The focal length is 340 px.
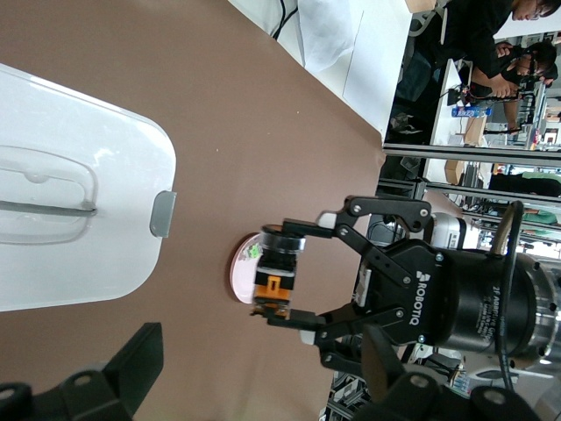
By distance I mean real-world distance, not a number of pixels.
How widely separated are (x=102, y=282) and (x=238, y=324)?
49.8cm

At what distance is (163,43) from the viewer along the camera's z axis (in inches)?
22.83

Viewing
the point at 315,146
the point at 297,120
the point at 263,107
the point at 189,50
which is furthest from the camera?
the point at 315,146

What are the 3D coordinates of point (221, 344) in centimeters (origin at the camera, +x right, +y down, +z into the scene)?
(-15.1, 31.6, 82.3)

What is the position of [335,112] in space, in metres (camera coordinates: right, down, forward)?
(0.160, -0.313, 1.047)

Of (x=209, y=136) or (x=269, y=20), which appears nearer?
(x=209, y=136)

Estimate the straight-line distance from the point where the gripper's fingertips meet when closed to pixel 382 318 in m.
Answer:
0.11

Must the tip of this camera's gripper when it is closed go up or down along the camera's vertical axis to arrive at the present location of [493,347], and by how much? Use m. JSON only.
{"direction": "down", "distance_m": 0.024}

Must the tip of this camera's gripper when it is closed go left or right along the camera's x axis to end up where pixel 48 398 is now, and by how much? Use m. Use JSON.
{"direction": "left", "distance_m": 0.062}

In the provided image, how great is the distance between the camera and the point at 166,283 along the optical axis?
2.201 ft

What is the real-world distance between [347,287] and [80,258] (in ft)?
3.60

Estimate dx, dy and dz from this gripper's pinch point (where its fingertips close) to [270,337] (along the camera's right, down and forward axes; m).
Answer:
(-0.027, 0.294, 0.817)

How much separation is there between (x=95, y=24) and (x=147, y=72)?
0.312 ft

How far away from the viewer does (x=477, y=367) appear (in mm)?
234

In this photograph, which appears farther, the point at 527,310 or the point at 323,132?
the point at 323,132

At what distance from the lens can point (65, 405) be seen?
3.77 inches

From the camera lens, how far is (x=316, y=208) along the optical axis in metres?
1.05

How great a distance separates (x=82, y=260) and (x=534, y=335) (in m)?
0.43

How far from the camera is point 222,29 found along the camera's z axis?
2.192 feet

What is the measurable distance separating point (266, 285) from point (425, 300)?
11.0 cm

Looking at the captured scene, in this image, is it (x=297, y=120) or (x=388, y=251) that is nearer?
(x=388, y=251)

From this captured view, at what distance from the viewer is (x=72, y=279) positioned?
0.39 meters

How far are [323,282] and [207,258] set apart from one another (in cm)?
55.3

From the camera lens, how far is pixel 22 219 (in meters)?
0.34

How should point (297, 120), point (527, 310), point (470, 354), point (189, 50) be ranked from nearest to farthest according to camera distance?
1. point (527, 310)
2. point (470, 354)
3. point (189, 50)
4. point (297, 120)

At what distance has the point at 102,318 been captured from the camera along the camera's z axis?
1.901 ft

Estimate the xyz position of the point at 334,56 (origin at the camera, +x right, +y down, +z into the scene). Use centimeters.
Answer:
(14.9, -45.9, 98.5)
